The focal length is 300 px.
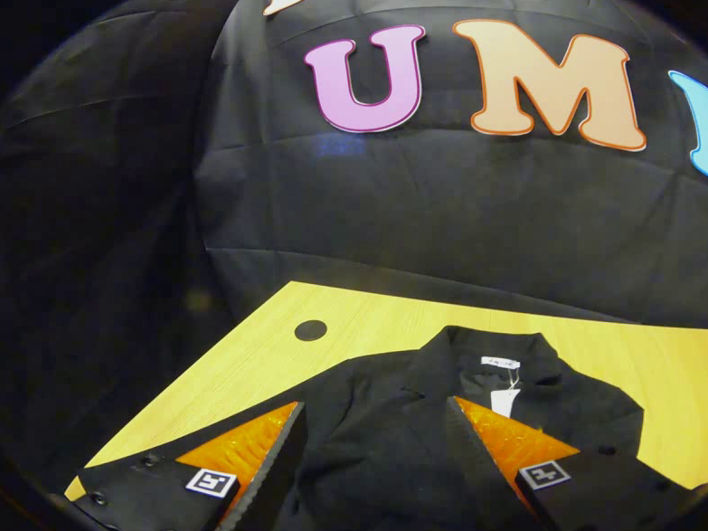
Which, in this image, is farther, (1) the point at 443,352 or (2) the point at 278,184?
(2) the point at 278,184

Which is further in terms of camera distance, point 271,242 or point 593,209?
point 271,242

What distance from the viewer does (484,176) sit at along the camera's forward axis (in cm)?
52.8

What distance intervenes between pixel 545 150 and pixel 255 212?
2.509ft

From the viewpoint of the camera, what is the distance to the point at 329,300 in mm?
561

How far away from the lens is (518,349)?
352 mm

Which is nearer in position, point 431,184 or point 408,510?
point 408,510

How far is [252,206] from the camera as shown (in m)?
0.846

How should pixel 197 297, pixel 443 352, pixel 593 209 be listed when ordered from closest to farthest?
pixel 443 352, pixel 593 209, pixel 197 297

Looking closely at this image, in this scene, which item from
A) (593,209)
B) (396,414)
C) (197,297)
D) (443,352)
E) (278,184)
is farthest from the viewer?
(197,297)

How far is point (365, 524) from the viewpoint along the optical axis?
15.8cm

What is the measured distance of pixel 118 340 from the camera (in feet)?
2.009

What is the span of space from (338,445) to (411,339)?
221mm

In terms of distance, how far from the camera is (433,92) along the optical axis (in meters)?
0.496

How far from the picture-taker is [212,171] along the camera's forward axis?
2.751 feet

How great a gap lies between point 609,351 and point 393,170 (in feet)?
1.879

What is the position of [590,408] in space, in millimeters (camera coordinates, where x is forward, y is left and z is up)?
(229, -281, -180)

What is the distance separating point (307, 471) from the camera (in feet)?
0.711

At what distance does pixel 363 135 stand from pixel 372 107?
3.04 inches

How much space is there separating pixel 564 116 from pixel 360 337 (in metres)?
0.589

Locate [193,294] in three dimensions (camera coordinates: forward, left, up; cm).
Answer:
(88.6, 53.2, -9.1)

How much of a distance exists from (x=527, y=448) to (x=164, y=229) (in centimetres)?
94.8

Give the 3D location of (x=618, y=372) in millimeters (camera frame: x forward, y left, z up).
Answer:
(277, -387, -158)
